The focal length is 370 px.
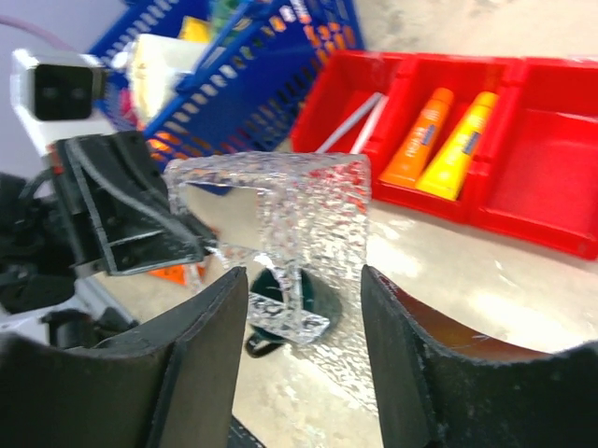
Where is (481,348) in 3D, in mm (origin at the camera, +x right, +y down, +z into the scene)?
(32, 22, 66)

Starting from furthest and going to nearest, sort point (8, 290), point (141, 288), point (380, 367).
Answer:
point (141, 288)
point (8, 290)
point (380, 367)

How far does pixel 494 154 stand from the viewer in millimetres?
364

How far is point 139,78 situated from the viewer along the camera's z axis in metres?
0.458

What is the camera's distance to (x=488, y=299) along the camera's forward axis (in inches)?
15.51

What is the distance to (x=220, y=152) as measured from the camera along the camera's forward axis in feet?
1.770

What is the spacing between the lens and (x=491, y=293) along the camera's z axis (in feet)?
1.295

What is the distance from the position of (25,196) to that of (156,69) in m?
0.220

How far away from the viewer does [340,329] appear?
1.495 ft

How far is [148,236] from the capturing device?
9.78 inches

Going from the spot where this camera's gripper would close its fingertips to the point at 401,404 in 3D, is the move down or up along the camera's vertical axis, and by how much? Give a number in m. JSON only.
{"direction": "down", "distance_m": 0.022}

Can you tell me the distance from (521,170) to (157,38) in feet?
1.504

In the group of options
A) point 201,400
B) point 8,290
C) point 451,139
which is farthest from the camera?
point 451,139

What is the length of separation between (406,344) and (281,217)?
0.384 ft

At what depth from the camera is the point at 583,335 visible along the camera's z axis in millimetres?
347

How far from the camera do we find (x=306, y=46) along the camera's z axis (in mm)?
478

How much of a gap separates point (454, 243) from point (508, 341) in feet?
0.388

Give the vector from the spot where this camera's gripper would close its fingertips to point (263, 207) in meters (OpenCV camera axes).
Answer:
(-0.020, -0.029, 0.040)

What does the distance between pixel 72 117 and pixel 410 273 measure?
36.9 cm

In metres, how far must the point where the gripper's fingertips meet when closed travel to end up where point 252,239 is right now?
0.423

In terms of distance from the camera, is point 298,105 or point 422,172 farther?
point 298,105

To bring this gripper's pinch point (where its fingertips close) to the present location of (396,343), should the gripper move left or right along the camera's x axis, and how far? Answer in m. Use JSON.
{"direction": "right", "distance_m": 0.023}

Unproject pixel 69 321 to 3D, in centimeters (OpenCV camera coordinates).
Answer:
(-32.5, 12.6, 49.9)

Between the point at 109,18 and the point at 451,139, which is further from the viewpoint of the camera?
the point at 109,18

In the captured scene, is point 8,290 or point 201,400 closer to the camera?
point 201,400

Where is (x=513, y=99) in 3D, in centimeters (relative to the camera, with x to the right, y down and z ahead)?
(21.1, -13.3, 37.1)

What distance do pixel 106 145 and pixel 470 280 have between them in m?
0.376
